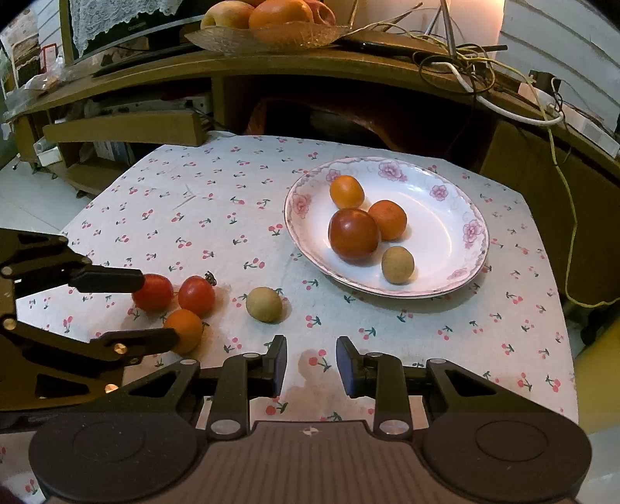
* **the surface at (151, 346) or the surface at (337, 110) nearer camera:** the surface at (151, 346)
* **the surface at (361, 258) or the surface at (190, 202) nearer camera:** the surface at (361, 258)
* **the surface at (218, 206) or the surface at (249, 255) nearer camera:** the surface at (249, 255)
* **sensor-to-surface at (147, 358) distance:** 182 mm
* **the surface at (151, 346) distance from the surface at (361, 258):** 162 mm
